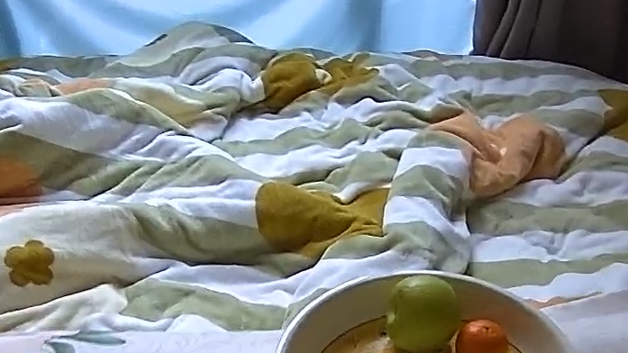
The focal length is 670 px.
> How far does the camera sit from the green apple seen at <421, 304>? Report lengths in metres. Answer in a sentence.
The green apple seen at <421, 304> has a depth from the camera of 0.427m.
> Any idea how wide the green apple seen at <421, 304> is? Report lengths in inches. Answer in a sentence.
The true width of the green apple seen at <421, 304> is 1.8in.
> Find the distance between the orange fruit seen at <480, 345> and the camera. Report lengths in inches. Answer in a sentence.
Seen from the camera, the orange fruit seen at <480, 345> lies at a depth of 16.6in.
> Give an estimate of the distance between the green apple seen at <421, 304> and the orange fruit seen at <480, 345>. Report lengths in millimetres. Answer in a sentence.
The estimated distance from the orange fruit seen at <480, 345> to the green apple seen at <421, 304> is 47mm.
